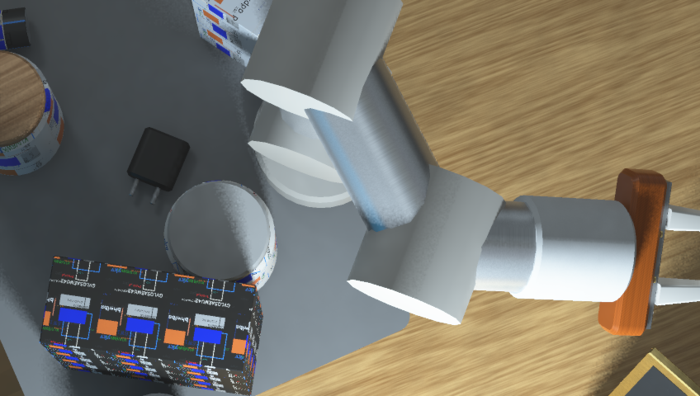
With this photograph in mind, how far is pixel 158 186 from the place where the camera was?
2260mm

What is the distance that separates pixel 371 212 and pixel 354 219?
0.37m

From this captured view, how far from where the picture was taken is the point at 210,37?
2.26 metres

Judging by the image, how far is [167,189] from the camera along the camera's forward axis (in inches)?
88.87

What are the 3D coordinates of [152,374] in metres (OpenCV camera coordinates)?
(-0.158, 0.140, 2.176)

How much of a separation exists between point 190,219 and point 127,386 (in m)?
0.17

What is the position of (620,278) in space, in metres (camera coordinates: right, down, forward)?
(0.193, 0.058, 1.950)

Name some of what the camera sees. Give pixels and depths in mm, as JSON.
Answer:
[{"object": "box", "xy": [153, 325], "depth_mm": 2051}]

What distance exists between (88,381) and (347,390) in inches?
8.40

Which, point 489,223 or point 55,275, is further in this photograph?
point 55,275

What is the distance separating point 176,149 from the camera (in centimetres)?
225.9

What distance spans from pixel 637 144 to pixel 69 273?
0.51m

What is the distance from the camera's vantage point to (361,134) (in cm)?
187.9

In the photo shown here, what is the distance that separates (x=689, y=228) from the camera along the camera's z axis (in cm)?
198.6

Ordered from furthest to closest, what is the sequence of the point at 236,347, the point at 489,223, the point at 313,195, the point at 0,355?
the point at 0,355 → the point at 313,195 → the point at 236,347 → the point at 489,223

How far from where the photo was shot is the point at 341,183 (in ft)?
7.34

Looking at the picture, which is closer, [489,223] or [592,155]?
[489,223]

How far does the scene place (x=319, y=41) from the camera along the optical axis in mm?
1853
